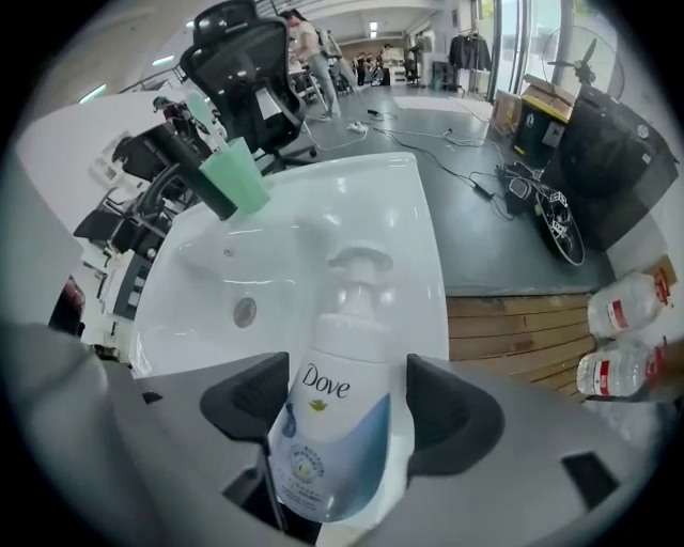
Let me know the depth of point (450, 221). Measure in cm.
74.7 cm.

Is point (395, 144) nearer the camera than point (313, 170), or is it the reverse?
Point (313, 170).

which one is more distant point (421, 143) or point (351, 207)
Point (421, 143).

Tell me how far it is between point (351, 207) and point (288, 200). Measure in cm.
10.2 cm.

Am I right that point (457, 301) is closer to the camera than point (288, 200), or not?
No.

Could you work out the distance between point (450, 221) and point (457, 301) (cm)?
41.9 cm.

